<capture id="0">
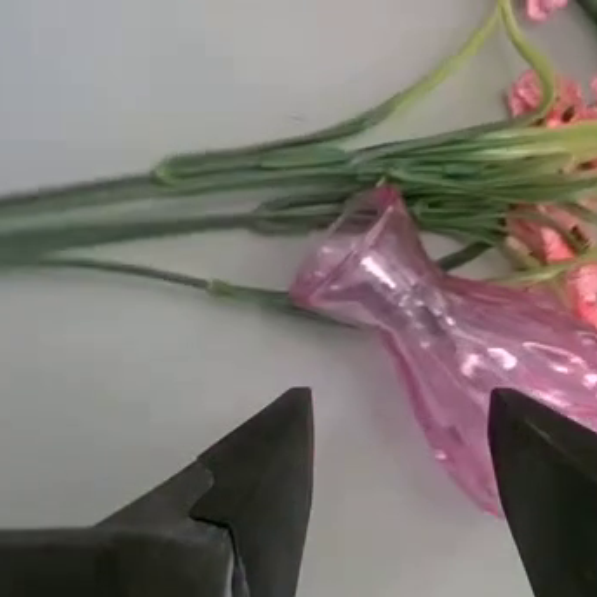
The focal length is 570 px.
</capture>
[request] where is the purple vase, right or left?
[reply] right
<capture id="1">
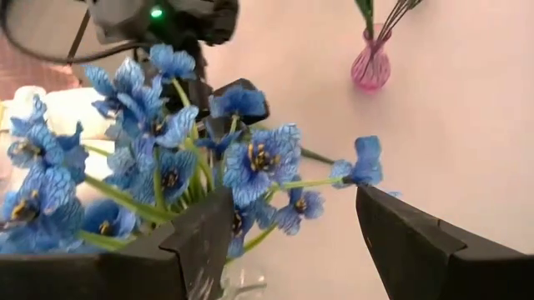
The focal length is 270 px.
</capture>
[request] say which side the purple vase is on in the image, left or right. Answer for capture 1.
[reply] right
